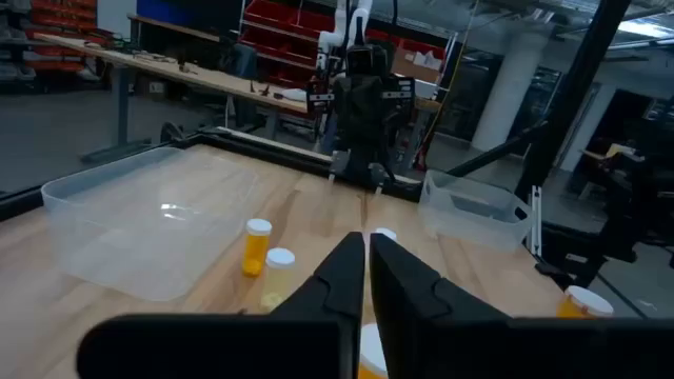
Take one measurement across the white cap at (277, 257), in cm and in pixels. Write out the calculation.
Physical size ≈ 2.6 cm
Opposite edges: (267, 256), (294, 260)
Size in pixels = √((294 - 267)² + (260 - 256)²) = 27 px
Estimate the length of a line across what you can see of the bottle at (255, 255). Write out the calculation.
Physical size ≈ 6.8 cm
Opposite edges: (253, 276), (259, 219)
Size in pixels = √((259 - 253)² + (276 - 219)²) = 57 px
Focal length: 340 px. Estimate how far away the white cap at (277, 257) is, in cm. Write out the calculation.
Depth = focal length × physical size / size in pixels = 340 × 2.6 / 27 = 32.7 cm
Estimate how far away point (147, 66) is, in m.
2.26
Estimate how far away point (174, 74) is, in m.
2.24
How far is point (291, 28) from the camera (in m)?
3.81
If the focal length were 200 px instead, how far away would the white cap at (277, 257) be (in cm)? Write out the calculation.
Depth = focal length × physical size / size in pixels = 200 × 2.6 / 27 = 19.3 cm
